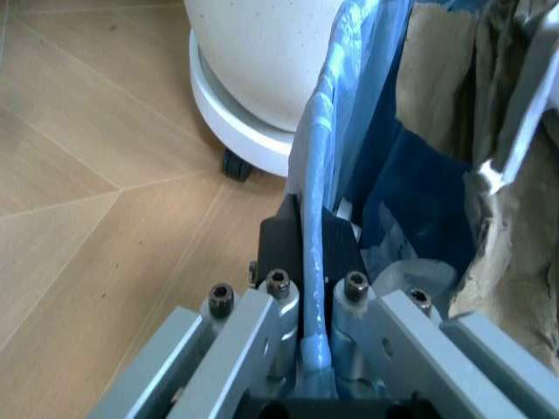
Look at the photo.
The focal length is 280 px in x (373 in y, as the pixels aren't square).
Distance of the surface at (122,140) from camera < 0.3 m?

Nope.

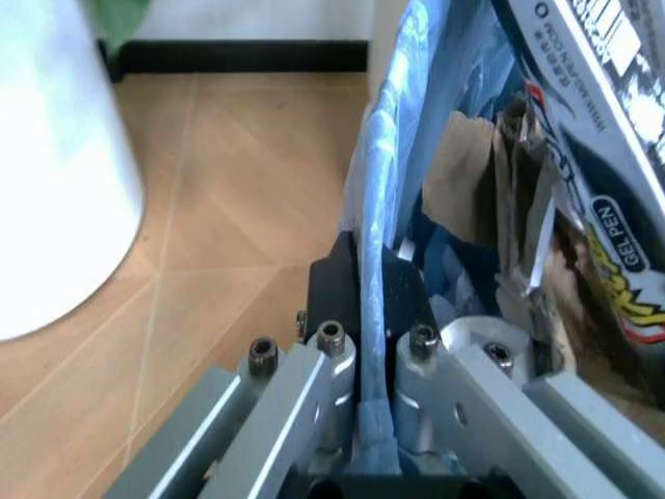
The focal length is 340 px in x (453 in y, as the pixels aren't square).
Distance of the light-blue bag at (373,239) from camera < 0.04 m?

Nope.

